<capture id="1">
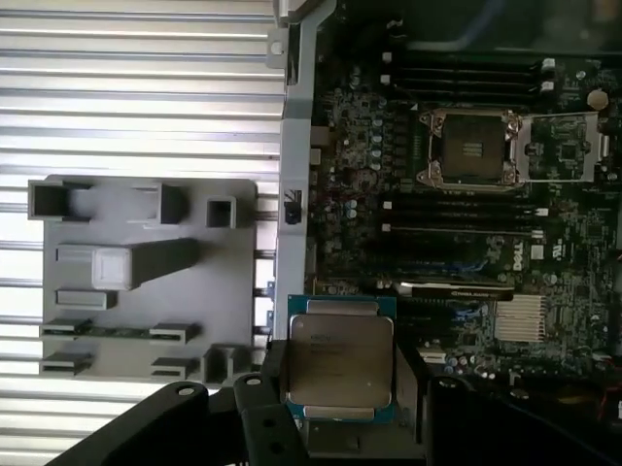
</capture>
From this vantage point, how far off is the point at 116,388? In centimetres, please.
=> 40.6cm, roughly.
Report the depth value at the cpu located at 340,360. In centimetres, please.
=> Somewhere near 15.7cm.
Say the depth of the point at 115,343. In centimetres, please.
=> The camera is 39.6cm from the point at 115,343.
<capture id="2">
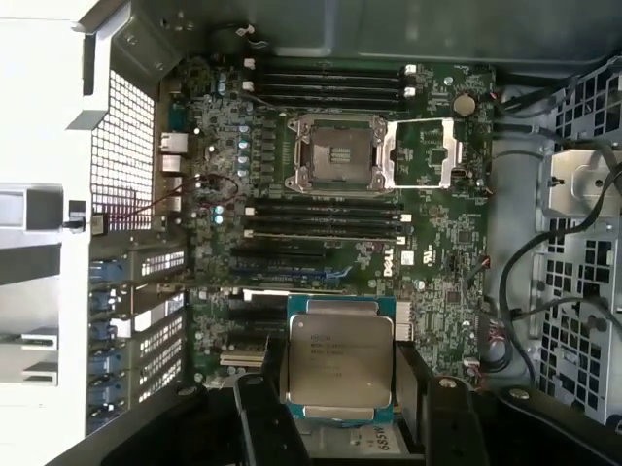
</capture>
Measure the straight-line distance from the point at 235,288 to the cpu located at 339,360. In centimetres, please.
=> It's about 17.1cm.
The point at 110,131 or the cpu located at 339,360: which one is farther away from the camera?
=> Farther: the point at 110,131
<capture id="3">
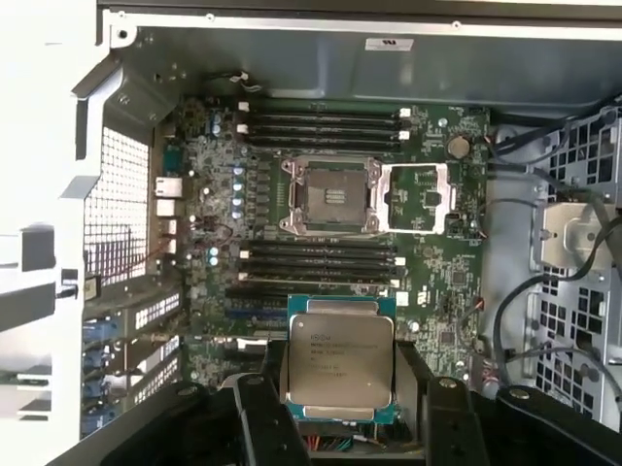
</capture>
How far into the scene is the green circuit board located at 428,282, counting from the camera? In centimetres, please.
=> The camera is 37.0cm from the green circuit board located at 428,282.
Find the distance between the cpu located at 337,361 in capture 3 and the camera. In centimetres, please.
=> I'd estimate 16.0cm.
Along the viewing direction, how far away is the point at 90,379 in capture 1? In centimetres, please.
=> The camera is 40.6cm from the point at 90,379 in capture 1.
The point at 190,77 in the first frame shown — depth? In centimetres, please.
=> Approximately 39.1cm.
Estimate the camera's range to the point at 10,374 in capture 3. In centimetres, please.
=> Around 39.2cm.
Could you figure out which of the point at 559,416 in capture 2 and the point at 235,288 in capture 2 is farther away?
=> It's the point at 235,288 in capture 2.
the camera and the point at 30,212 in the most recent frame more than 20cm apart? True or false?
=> true
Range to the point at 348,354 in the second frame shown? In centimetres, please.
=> Depth: 15.8cm.
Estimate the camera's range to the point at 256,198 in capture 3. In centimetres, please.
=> Around 36.6cm.
